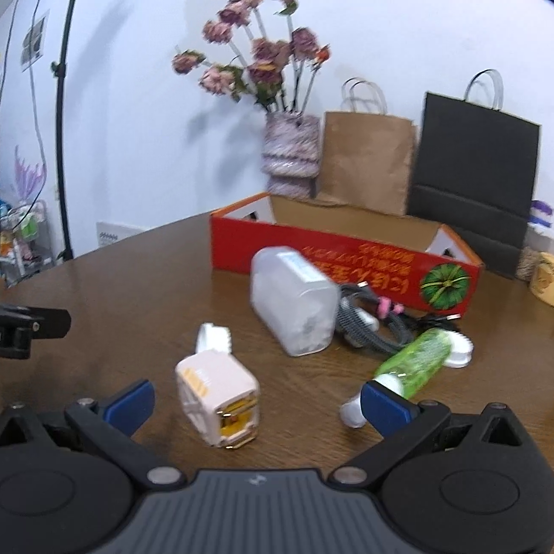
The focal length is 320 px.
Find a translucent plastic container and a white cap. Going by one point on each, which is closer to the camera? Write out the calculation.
Translucent plastic container: pixel (291, 298), depth: about 24.1 cm
White cap: pixel (213, 339), depth: about 21.1 cm
Comparison: 21.1 < 24.1
Answer: white cap
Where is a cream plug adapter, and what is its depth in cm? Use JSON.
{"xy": [217, 399], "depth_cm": 16.0}
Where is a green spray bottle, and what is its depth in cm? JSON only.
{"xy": [416, 362], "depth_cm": 21.0}
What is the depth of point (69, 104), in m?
1.074
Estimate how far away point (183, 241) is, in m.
0.512
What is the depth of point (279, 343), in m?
0.276
